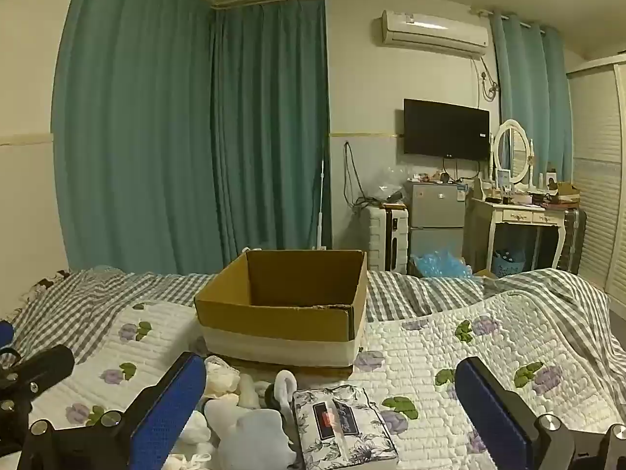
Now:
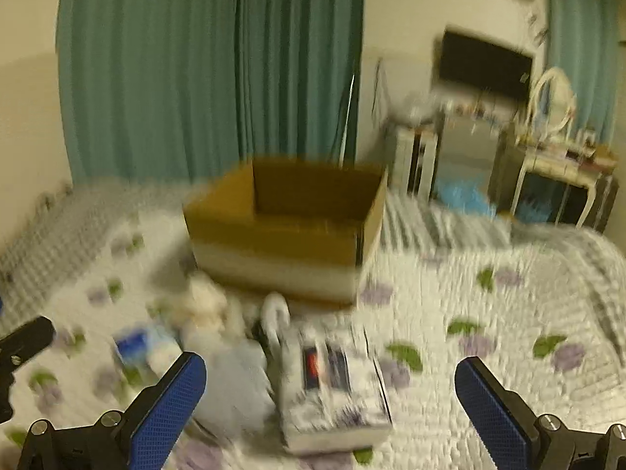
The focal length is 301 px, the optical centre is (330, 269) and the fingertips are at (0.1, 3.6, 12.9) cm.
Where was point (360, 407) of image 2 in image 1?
[370, 446]
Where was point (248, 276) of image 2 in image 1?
[254, 355]
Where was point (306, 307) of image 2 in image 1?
[309, 379]
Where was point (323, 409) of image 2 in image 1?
[339, 450]
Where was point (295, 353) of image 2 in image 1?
[308, 410]
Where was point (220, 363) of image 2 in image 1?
[243, 423]
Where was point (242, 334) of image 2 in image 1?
[256, 405]
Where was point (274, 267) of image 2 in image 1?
[277, 345]
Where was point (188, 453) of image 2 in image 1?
out of view
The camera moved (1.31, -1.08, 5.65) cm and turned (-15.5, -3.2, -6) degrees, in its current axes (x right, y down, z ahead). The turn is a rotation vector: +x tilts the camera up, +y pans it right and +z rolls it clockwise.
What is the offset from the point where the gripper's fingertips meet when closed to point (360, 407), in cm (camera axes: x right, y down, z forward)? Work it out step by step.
Same point in image 1: (370, 446)
Lens distortion: too large to triangulate
Estimated depth ≈ 20.6 cm
Right of the camera ≈ 2.2 cm
Down from the camera ≈ 10.2 cm
Offset = (right, down, depth) − fingertips = (2.2, 10.2, 20.6) − (0.1, 3.6, 12.9) = (2.1, 6.6, 7.7) cm
Between the fingers? no
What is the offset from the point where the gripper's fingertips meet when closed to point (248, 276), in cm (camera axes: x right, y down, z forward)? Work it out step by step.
Same point in image 1: (254, 355)
Lens distortion: too large to triangulate
Estimated depth ≈ 34.7 cm
Right of the camera ≈ -9.7 cm
Down from the camera ≈ 0.8 cm
Offset = (right, down, depth) − fingertips = (-9.7, 0.8, 34.7) − (0.1, 3.6, 12.9) = (-9.8, -2.8, 21.8) cm
Between the fingers? no
